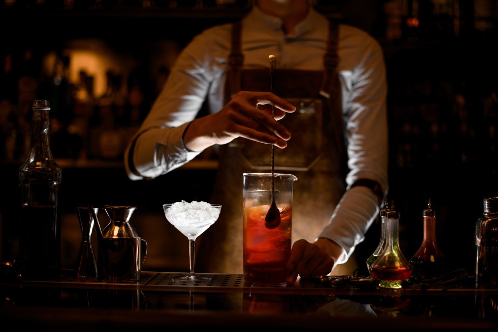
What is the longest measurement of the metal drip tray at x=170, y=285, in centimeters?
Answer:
around 51.3 cm
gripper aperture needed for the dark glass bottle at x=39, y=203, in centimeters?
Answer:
around 6.5 cm
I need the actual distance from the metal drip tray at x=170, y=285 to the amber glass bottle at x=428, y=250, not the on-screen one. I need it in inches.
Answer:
around 17.8 in
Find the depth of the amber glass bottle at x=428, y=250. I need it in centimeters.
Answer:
around 140.7 cm
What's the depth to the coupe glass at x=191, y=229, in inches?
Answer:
around 54.4 in
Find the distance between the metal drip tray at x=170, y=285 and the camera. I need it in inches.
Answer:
around 53.0 in
